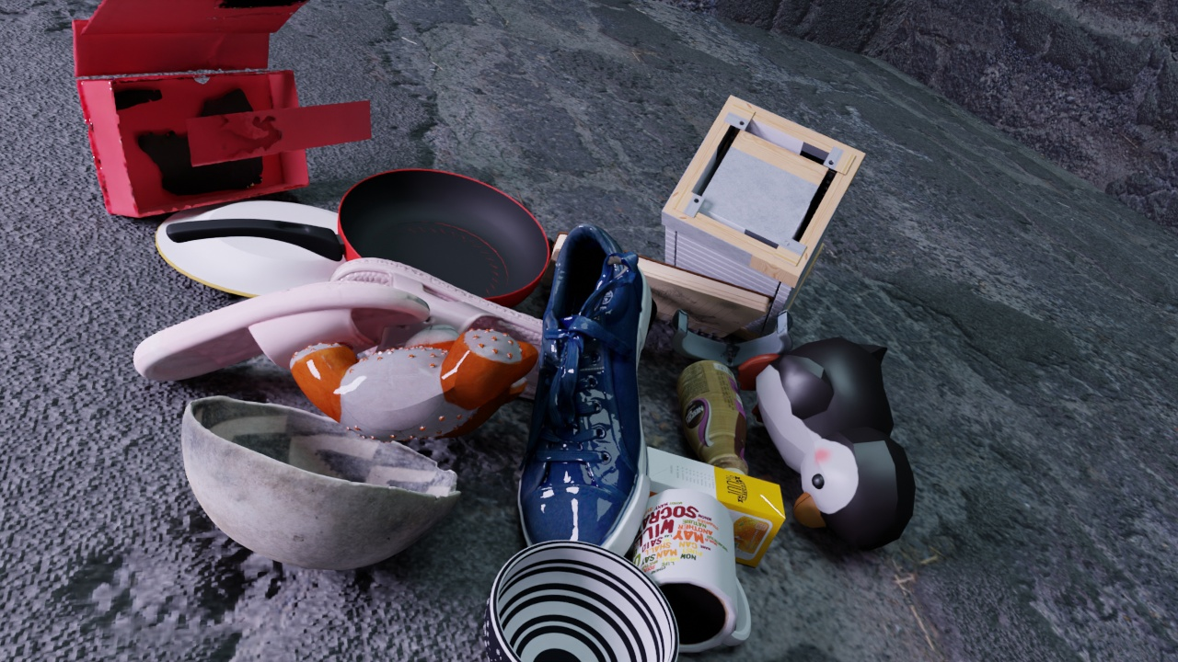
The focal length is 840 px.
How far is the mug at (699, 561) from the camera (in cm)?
61.6
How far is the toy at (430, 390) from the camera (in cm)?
63.3
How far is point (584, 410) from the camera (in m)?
0.589
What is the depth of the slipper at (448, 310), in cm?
74.1
